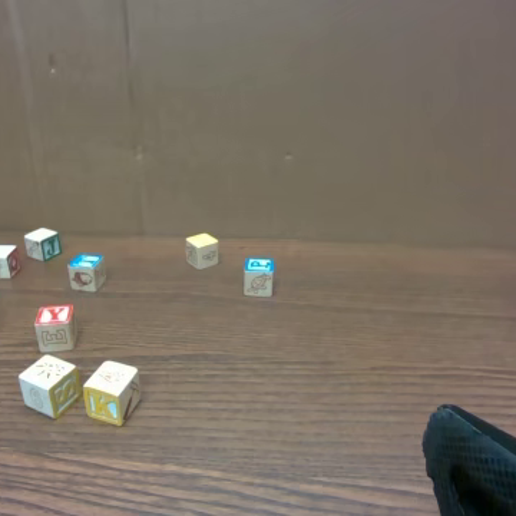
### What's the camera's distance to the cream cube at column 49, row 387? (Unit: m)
Its depth is about 0.329 meters.

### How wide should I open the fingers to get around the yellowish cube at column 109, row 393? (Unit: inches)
Just about 1.8 inches.

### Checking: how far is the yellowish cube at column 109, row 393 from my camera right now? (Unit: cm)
I'd say 32.2 centimeters.

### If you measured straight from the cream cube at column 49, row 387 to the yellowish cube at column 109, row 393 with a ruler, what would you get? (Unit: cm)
Roughly 4.5 centimeters.

